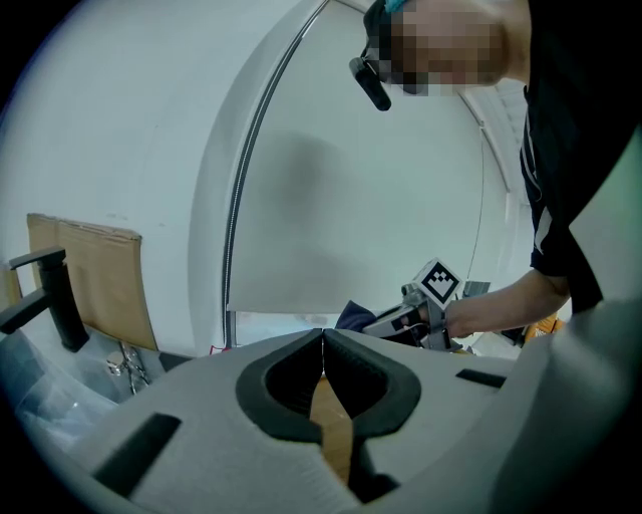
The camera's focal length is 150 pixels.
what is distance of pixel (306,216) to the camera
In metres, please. 0.45 metres
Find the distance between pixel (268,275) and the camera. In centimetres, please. 45 centimetres
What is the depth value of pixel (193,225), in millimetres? 190 millimetres
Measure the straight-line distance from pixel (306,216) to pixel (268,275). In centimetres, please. 22 centimetres
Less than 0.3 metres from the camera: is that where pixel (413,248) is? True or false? False
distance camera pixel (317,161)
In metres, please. 0.43 metres
